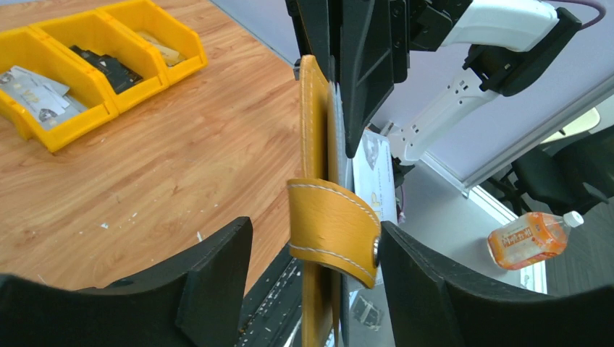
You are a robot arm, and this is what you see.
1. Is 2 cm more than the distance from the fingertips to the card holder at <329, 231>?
No.
